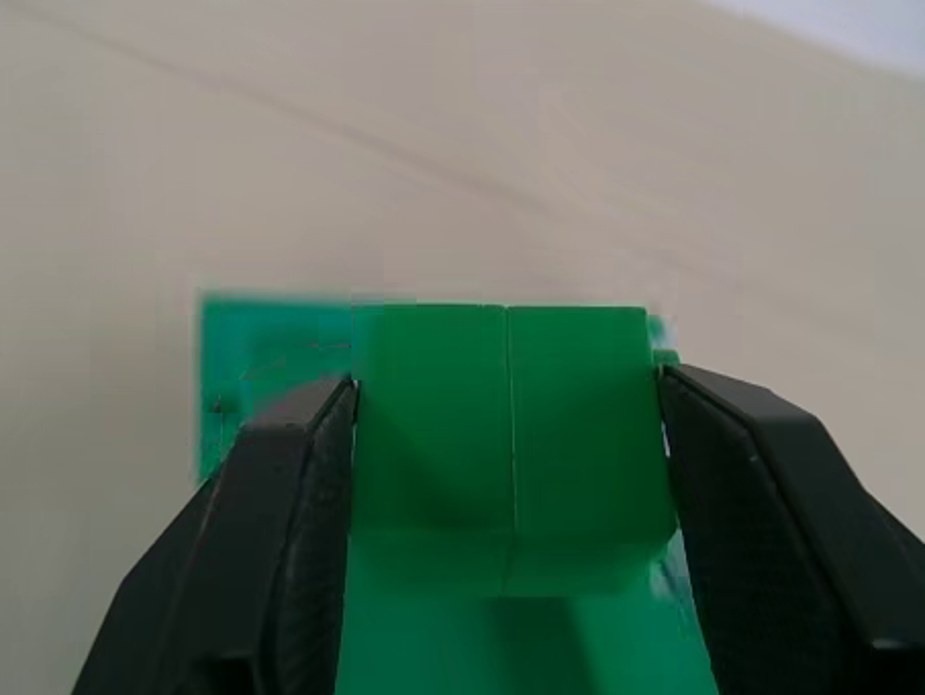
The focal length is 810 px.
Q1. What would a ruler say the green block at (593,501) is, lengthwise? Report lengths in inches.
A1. 1.5 inches

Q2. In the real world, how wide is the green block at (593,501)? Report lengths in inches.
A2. 0.7 inches

